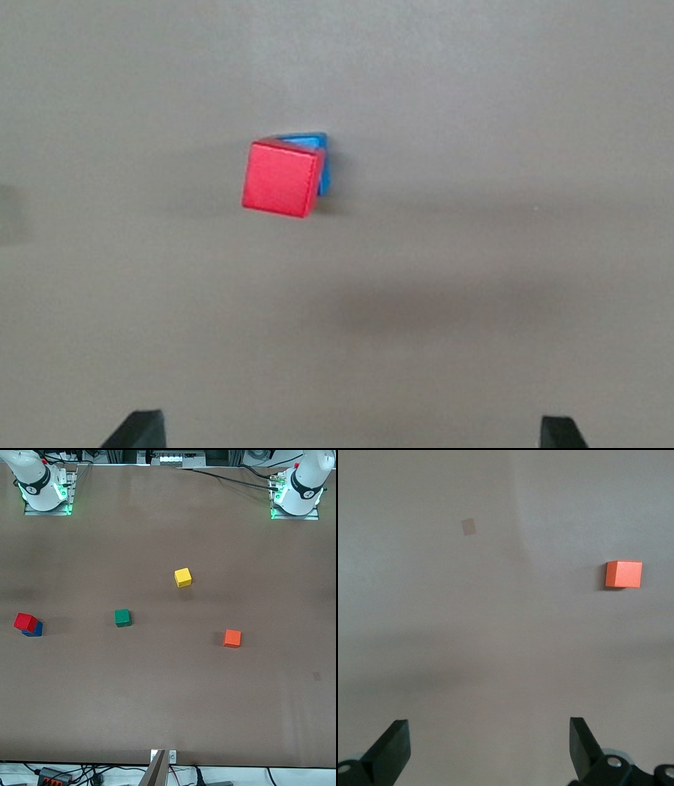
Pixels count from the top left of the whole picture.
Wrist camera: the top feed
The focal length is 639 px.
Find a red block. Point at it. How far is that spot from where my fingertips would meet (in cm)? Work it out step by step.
Where the fingertips would meet: pixel (358, 429), depth ≈ 16.4 cm
Red block: pixel (281, 176), depth ≈ 45.8 cm
Forward = object depth - fingertip depth = 45.8 - 16.4 = 29.4 cm
Right of the fingertips ≈ -7.4 cm
Down from the fingertips ≈ -7.5 cm
Straight-line distance = √(forward² + right² + down²) = √(29.4² + (-7.4)² + (-7.5)²) = 31.2 cm
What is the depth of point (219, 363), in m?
0.591
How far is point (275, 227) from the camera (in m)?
0.569
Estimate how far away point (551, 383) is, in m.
0.592
